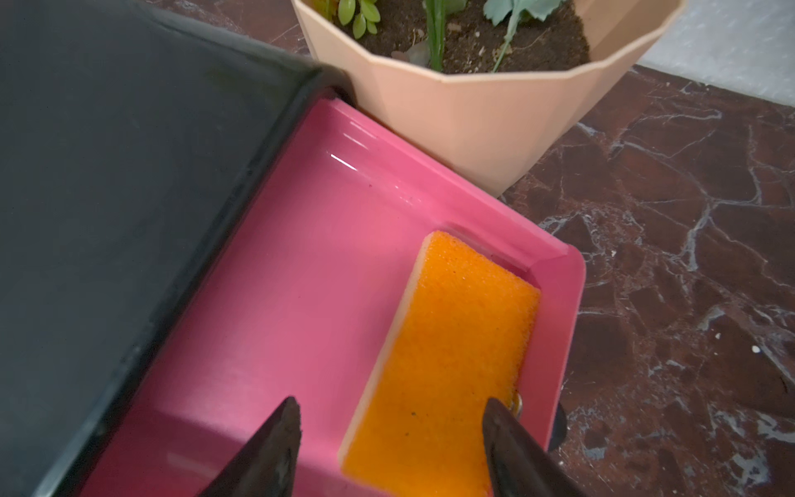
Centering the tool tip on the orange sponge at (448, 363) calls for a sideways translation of 2.9 centimeters right.
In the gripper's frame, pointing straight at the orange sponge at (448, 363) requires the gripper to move down.
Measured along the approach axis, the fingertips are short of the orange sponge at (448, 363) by 3.8 centimeters.
